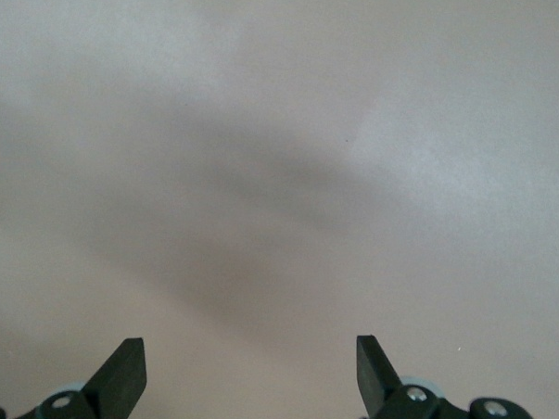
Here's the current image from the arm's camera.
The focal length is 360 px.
Input: Tell me the distance from the viewpoint to point [451, 370]. Roughly is fine.
Output: 48 cm.
Input: Tell me the distance from the viewpoint to point [50, 306]. Roughly is fine.
Output: 66 cm.
Input: Tell me the distance from the viewpoint to point [126, 228]. Roughly is fine.
Output: 59 cm.
Input: Tell me the distance from the viewpoint to point [548, 4]. Roughly is fine.
Output: 40 cm.
Input: Tell me the distance from the viewpoint to point [203, 310]. Roughly is fine.
Output: 57 cm.
Input: Tell me the distance from the viewpoint to point [31, 73]. Roughly is fine.
Output: 60 cm.
Input: Depth reading at point [226, 368]? Roughly is fine.
Output: 58 cm.
Input: Estimate, in the real 3D scene, the distance from point [226, 368] to point [203, 310]. Roughly is fine.
Output: 10 cm.
